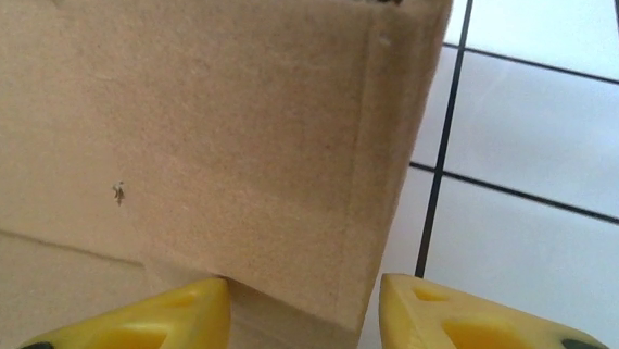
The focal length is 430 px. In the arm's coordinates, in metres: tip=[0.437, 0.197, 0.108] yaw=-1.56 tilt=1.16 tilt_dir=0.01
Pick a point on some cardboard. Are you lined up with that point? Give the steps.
Cardboard: at (218, 44)
Spot straight below the gripper: (303, 298)
Gap right in the picture ≈ -0.011 m
Gap up in the picture ≈ 0.014 m
Picture right, in the arm's axes = (cos(yaw), sin(yaw)) = (cos(-1.56), sin(-1.56)) = (0.011, -1.000)
Picture up, in the arm's axes = (-sin(yaw), cos(yaw)) = (1.000, 0.011)
Move = gap right × picture right + gap up × picture up = -0.011 × (0.011, -1.000) + 0.014 × (1.000, 0.011) = (0.014, 0.011) m
New position = tip + move = (0.437, 0.197) + (0.014, 0.011) = (0.451, 0.208) m
Length of the move = √(0.014² + 0.011²) = 0.018 m
Lined up (within 0.02 m)? 0.018 < 0.02, so yes
